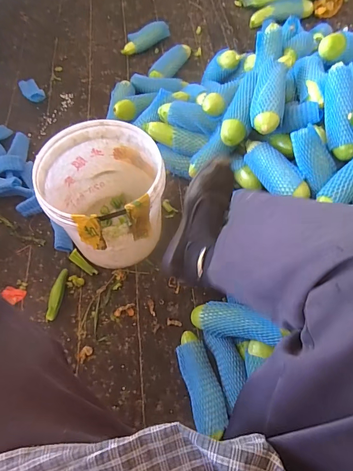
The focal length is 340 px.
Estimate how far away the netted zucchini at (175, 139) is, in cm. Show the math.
Endpoints: (143, 128), (202, 146)
True size ~ 16.6 cm
Size in the image = sqrt((202 - 143)**2 + (146 - 128)**2) = 62 px
Distance = focal length * true size / size in the image = 340 * 16.6 / 62 = 91.0 cm
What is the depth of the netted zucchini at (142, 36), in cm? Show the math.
Endpoints: (120, 52), (168, 26)
True size ~ 20.2 cm
Size in the image = sqrt((168 - 120)**2 + (52 - 26)**2) = 55 px
Distance = focal length * true size / size in the image = 340 * 20.2 / 55 = 124.9 cm
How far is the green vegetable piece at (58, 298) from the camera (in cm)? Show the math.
Endpoints: (64, 269), (49, 321)
True size ~ 12.8 cm
Size in the image = sqrt((64 - 49)**2 + (321 - 269)**2) = 54 px
Distance = focal length * true size / size in the image = 340 * 12.8 / 54 = 80.6 cm
